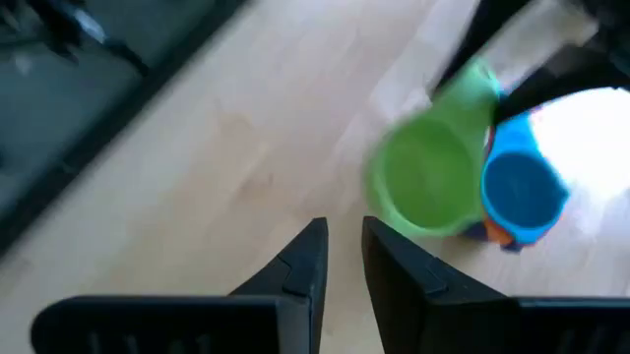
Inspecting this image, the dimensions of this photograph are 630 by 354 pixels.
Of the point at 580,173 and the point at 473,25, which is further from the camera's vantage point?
the point at 580,173

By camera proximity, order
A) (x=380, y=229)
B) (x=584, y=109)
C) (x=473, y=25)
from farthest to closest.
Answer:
(x=584, y=109) → (x=473, y=25) → (x=380, y=229)

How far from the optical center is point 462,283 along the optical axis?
62 millimetres

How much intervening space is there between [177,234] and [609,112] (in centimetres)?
48.7

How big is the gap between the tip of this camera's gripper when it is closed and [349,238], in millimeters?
185

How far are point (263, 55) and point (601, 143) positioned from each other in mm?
387

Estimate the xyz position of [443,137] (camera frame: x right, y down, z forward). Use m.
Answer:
(0.075, -0.026, 0.191)

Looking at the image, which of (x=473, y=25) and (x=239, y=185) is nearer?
(x=473, y=25)

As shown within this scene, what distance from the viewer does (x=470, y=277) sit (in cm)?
6.5

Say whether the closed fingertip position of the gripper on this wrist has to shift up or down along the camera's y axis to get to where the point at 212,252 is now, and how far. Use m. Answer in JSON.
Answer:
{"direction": "down", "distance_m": 0.043}

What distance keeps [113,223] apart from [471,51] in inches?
11.49

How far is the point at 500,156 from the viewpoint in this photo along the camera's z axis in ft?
0.89

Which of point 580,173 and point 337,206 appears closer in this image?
point 337,206

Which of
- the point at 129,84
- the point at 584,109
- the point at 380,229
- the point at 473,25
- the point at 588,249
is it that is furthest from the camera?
the point at 584,109

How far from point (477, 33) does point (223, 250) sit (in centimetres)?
24.0

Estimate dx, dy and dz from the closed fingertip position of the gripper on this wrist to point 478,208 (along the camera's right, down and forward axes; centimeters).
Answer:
(8.1, -0.3, 7.1)

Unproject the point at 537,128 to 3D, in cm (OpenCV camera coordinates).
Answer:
(24.3, -5.7, 34.9)

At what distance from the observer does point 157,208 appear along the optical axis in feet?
0.89

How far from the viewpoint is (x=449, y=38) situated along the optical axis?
1.182ft

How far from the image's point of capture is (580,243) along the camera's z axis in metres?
0.32

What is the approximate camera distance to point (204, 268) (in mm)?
267

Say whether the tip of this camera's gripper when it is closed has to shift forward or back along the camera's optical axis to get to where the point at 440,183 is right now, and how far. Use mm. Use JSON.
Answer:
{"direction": "forward", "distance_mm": 83}

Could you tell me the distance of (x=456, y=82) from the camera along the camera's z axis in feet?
0.63

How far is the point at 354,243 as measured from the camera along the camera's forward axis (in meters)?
0.29

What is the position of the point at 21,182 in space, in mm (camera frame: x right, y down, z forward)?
(-230, 2, 245)

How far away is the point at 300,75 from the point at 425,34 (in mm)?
154

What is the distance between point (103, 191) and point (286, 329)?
0.29 m
